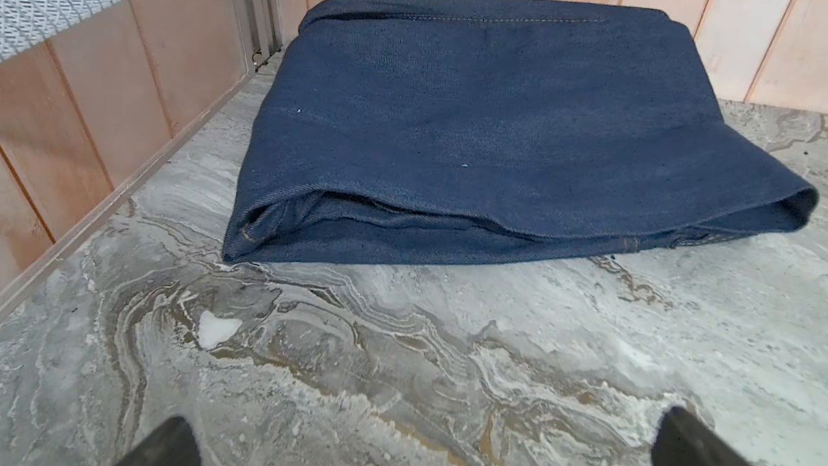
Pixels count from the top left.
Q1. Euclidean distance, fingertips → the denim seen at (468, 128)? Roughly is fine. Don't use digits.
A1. Twenty-three centimetres.

